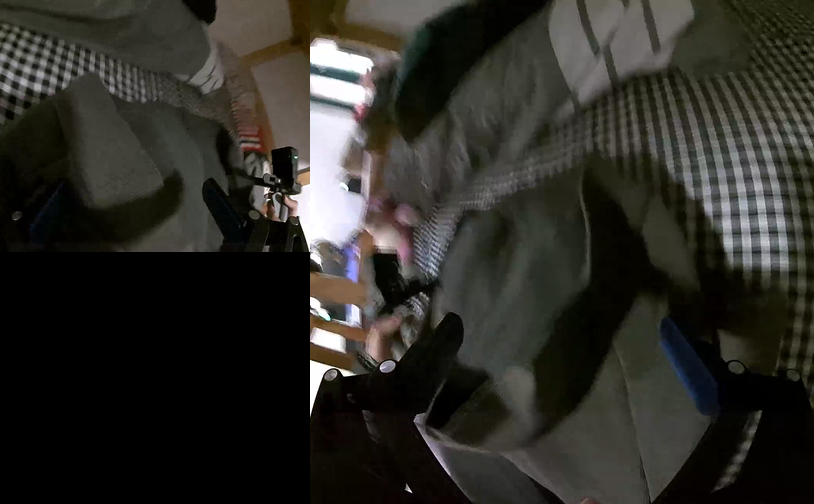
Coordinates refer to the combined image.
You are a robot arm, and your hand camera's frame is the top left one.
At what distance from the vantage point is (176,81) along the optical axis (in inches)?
16.29

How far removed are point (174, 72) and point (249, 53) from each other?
146.0cm

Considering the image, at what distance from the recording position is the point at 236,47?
131.5cm

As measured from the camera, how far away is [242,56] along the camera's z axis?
1.41 meters

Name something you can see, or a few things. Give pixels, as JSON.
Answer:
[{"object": "grey garment", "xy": [112, 151]}]

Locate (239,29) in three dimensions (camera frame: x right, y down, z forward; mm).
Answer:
(754, -835, 1107)

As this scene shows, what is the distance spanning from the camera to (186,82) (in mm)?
467

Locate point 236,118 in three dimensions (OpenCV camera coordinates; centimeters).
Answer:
(52.9, -5.3, 97.2)

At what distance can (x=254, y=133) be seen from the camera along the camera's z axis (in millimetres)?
974

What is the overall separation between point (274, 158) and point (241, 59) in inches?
55.70

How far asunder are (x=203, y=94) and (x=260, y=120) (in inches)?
39.63

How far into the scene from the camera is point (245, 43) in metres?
1.26

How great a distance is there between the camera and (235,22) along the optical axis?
3.392 ft

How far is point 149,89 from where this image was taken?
0.995 feet
